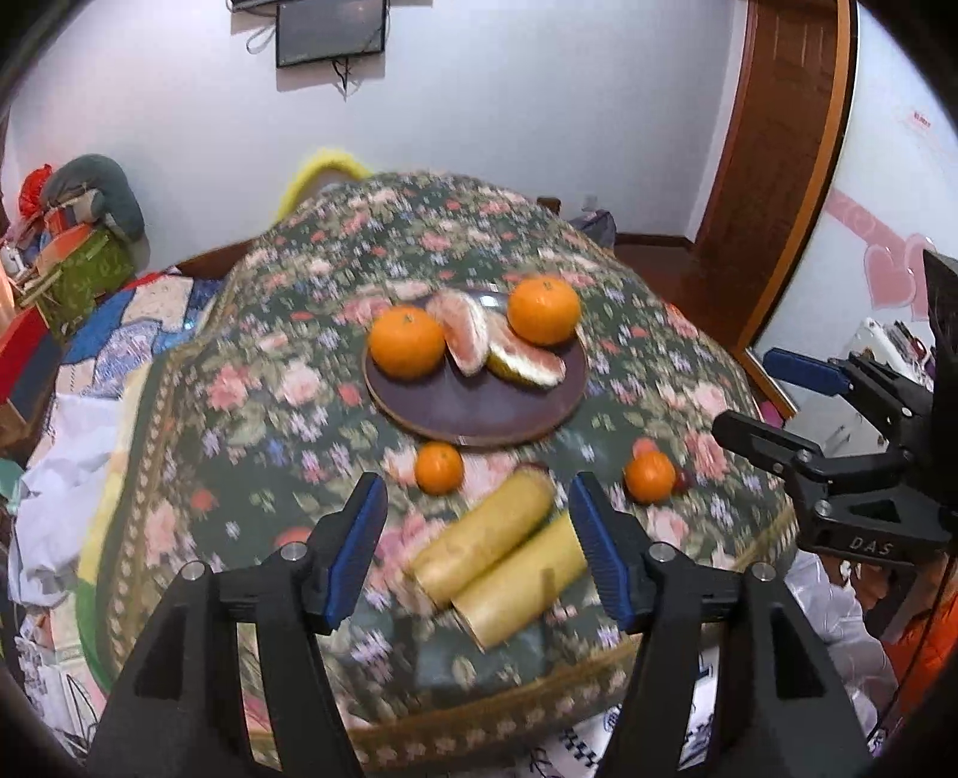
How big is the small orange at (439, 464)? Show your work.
Actual span ≈ 3.4 cm
Edges: (439, 442), (439, 494)
Apparent span = 494 − 442 = 52 px
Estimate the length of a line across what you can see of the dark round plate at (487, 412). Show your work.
Actual span ≈ 16.7 cm
Edges: (376, 402), (584, 389)
Apparent span = √((584 − 376)² + (402 − 389)²) = 208 px
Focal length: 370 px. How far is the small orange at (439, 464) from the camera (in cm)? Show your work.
Distance = focal length × actual span ÷ apparent span = 370 × 3.4 ÷ 52 = 24.2 cm
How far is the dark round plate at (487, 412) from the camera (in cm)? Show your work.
Distance = focal length × actual span ÷ apparent span = 370 × 16.7 ÷ 208 = 29.7 cm
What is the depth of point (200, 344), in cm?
31.9
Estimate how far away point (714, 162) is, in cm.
158.3
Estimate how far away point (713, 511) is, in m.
0.23
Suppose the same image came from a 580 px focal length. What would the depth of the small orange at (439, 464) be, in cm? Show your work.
Distance = focal length × actual span ÷ apparent span = 580 × 3.4 ÷ 52 = 37.9 cm
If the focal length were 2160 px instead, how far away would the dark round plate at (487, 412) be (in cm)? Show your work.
Distance = focal length × actual span ÷ apparent span = 2160 × 16.7 ÷ 208 = 173.4 cm
